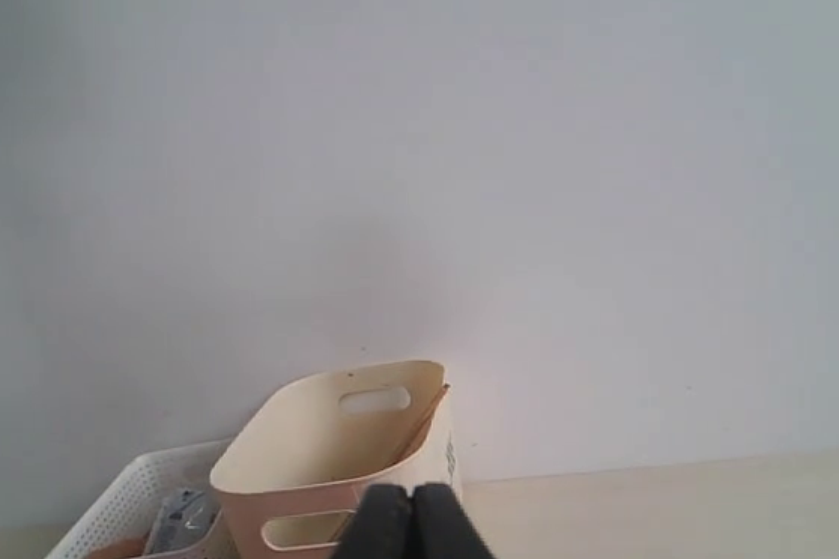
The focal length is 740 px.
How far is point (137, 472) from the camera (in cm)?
79.1
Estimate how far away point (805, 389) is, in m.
0.68
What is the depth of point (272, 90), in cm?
67.3
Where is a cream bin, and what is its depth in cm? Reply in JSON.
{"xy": [334, 453], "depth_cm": 77.7}
